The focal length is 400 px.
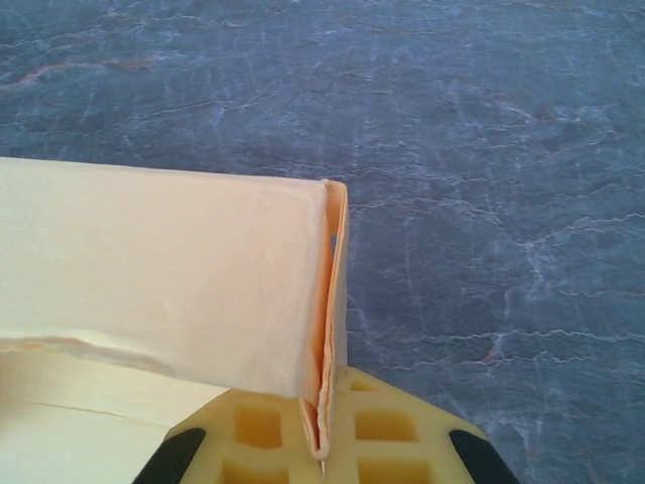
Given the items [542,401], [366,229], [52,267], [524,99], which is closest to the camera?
[52,267]

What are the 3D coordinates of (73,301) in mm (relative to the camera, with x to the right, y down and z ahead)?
(-53, 13, 82)

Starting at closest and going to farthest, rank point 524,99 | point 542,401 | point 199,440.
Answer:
point 199,440
point 542,401
point 524,99

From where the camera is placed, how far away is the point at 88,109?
0.733 ft

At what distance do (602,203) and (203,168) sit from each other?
0.625ft

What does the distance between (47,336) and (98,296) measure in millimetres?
12

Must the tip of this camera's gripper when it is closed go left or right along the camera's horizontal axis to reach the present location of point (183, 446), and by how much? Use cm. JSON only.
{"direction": "left", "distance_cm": 2.2}

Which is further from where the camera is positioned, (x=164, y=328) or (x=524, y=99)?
(x=524, y=99)

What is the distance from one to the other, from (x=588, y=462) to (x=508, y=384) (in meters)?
0.034

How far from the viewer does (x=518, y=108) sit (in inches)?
7.99

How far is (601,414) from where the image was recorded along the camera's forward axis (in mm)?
142

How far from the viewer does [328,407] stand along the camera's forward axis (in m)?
0.070

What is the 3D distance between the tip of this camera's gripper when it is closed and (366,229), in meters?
0.097

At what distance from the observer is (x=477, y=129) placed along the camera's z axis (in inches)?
7.84

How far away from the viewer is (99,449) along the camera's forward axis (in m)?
0.152

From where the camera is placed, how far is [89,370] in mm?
163

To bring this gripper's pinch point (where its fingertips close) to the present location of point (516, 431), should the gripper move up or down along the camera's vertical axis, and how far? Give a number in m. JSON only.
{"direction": "down", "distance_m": 0.035}

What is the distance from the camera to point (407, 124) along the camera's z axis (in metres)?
0.203

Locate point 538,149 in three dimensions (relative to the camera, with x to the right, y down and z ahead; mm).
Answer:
(104, -44, 192)

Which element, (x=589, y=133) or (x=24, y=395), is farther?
(x=589, y=133)

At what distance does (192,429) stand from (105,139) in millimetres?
198

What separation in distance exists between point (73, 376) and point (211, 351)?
0.414 ft

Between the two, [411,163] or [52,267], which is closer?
[52,267]

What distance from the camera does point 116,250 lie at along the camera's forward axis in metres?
0.087

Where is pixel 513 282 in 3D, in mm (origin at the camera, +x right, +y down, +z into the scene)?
(79, 19, 165)

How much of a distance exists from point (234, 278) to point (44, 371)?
0.450 ft

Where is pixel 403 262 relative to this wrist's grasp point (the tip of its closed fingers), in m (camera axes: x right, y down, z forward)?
(0.033, -0.025, 0.078)
